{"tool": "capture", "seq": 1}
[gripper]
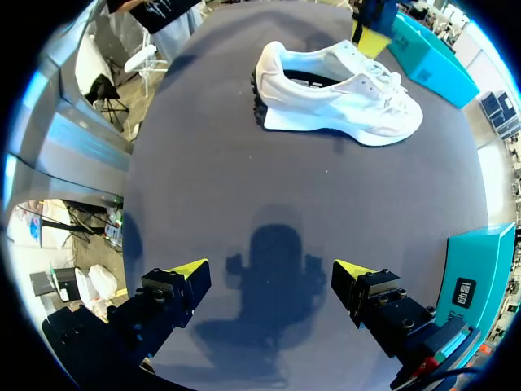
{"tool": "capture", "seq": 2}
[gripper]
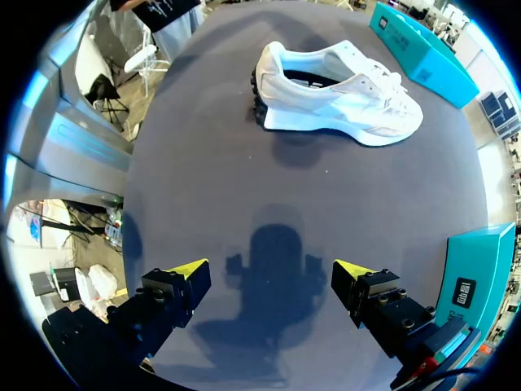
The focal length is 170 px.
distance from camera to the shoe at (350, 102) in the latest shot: 16cm
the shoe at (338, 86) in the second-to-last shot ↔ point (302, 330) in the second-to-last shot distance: 32cm
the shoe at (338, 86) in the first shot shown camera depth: 14cm
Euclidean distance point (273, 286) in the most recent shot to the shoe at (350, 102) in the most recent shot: 25cm
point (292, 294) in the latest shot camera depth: 21cm
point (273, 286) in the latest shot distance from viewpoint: 21cm
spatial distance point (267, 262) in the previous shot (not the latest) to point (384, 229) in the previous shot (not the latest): 18cm
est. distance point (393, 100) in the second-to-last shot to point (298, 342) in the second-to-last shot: 38cm
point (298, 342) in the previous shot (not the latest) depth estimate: 19cm
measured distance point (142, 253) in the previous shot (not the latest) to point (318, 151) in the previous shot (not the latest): 33cm
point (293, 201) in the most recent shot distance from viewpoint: 23cm
